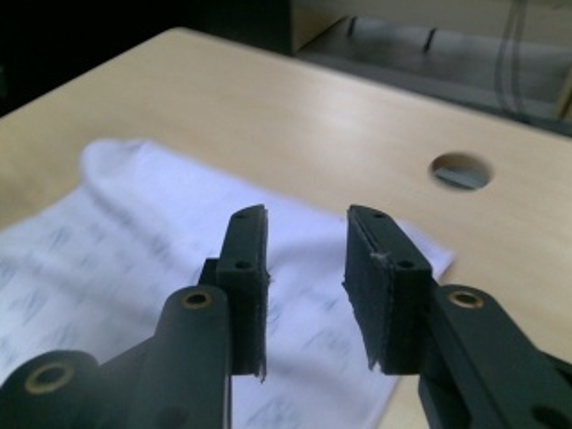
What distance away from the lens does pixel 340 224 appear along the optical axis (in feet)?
1.026

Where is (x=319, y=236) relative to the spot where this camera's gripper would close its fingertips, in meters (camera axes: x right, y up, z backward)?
(0.021, -0.011, -0.195)

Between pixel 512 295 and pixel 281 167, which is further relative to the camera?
pixel 281 167

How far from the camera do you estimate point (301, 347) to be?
0.253m

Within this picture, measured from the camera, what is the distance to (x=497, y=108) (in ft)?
4.569

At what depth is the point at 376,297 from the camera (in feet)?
0.269

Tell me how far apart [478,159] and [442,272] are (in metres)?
0.126

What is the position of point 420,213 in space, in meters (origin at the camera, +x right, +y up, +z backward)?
(0.107, 0.001, -0.312)

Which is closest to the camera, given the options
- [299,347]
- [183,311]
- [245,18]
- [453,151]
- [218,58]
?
[183,311]

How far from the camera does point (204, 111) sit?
46.3cm

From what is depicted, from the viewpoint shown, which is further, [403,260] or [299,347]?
[299,347]

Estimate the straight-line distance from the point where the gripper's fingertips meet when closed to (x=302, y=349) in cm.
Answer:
16.1

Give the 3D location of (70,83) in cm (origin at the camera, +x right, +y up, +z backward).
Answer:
(-32.9, 20.1, -57.9)

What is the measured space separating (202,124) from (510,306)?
0.349 metres

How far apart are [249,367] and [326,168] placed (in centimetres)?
29.8

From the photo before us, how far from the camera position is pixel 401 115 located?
0.401 meters

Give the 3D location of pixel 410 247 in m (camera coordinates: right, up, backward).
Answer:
(0.026, -0.007, -0.084)

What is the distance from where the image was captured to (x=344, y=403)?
22.7 centimetres

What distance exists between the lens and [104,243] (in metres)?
0.339

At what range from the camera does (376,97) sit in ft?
1.405

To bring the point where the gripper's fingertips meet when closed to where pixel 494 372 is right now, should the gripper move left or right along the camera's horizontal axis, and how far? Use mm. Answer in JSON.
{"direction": "right", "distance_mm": 23}

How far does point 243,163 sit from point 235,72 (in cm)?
19.3

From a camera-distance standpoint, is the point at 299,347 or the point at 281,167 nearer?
the point at 299,347

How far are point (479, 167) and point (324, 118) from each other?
0.525 ft

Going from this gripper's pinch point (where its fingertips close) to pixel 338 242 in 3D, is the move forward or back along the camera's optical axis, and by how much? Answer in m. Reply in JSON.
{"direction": "forward", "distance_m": 0.189}

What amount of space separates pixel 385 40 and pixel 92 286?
1.902m

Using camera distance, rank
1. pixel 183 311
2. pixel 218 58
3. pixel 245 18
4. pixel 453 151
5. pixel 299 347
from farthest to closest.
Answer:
1. pixel 245 18
2. pixel 218 58
3. pixel 453 151
4. pixel 299 347
5. pixel 183 311
